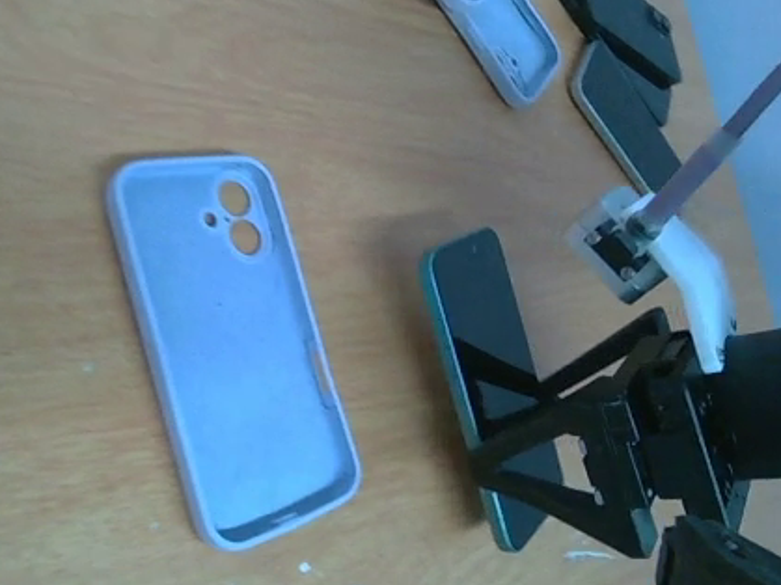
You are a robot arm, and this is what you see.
Prompt: If you stood where the camera is, facing the same way, which way, right or left, would you turn your head to look straight at the case located at <226, 319>?
Response: Left.

Prompt: If the camera pans steadily, which direction, right or left, keeps the case located at <226, 319> in view the longest?
Response: Left.

